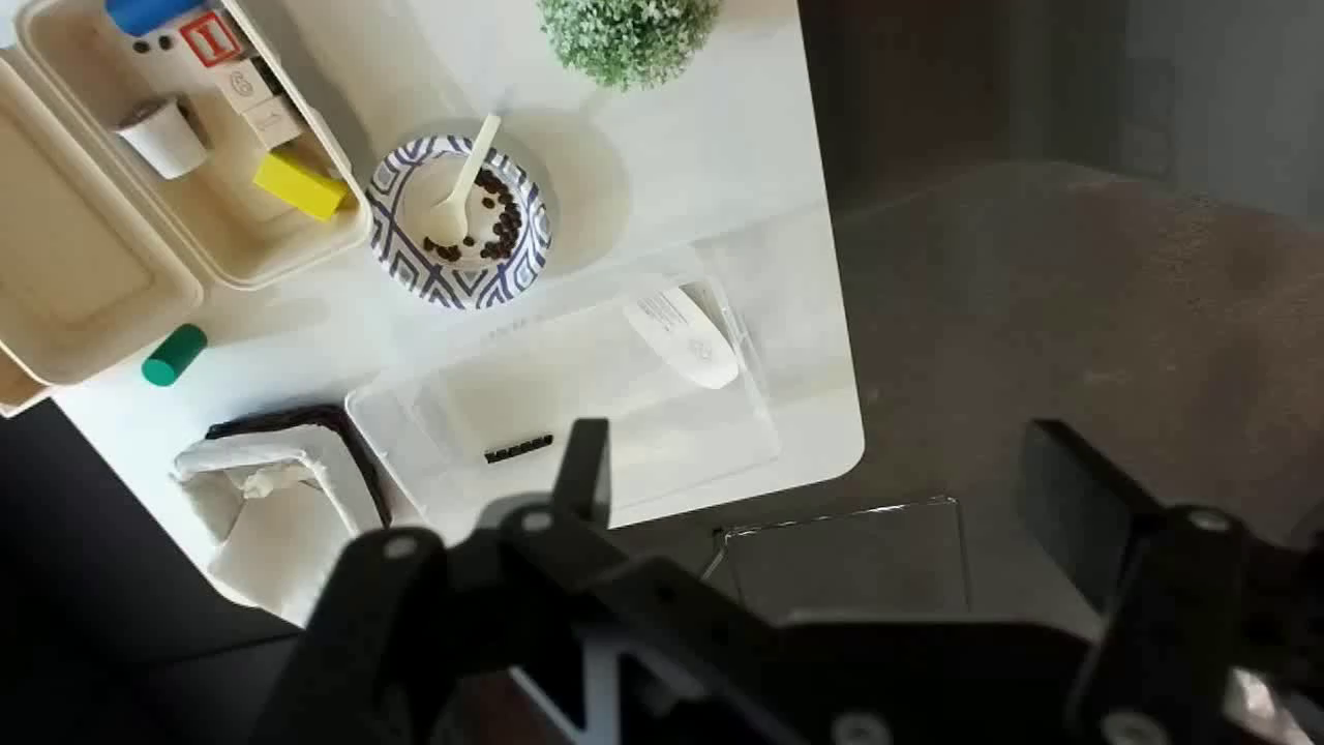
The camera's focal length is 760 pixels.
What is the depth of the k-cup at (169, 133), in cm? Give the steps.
Actual span ≈ 4.3 cm
Edges: (145, 159), (185, 118)
Span in pixels = sqrt((185 - 145)^2 + (159 - 118)^2) = 57 px
Depth = focal length * actual span / span in pixels = 760 * 4.3 / 57 = 57.3 cm
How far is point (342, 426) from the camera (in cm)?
75.3
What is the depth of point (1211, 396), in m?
1.826
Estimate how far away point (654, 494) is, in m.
0.843
